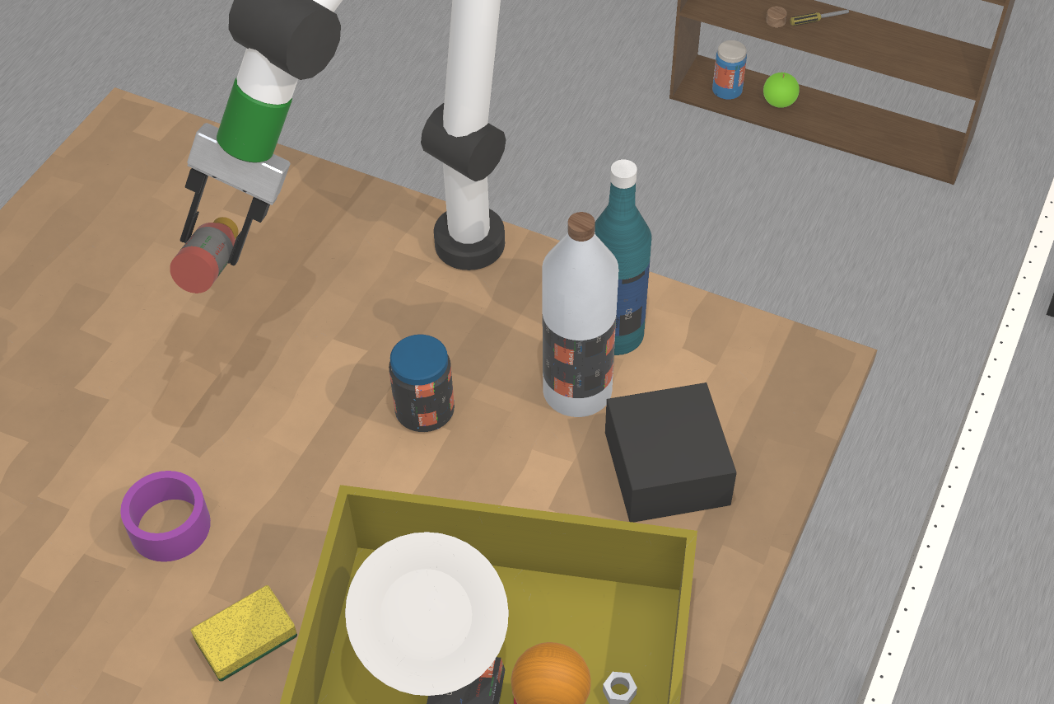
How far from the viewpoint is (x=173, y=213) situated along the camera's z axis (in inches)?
82.67

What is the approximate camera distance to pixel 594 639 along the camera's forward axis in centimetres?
168.7

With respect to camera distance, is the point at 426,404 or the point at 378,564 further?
the point at 426,404

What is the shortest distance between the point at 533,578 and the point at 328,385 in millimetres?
384

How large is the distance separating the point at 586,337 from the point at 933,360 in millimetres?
1482

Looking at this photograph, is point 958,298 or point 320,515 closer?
point 320,515

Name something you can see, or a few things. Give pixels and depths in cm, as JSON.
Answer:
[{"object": "jar", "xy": [422, 383], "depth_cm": 178.6}, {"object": "box", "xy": [669, 452], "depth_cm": 175.6}]

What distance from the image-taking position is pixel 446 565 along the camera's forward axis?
1.621m

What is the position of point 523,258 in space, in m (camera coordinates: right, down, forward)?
(-0.005, -0.127, 2.041)

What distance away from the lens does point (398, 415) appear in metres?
1.861

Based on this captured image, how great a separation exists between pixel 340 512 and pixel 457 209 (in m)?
0.489

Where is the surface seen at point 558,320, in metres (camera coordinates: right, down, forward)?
(0.037, -0.037, 1.738)

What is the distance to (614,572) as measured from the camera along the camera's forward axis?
1.715 m

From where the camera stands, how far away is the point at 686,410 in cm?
179.3

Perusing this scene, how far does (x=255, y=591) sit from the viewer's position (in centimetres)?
170.4

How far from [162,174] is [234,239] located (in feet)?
1.937

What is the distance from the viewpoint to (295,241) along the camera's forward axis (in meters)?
2.065

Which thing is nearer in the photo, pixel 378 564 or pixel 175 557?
pixel 378 564
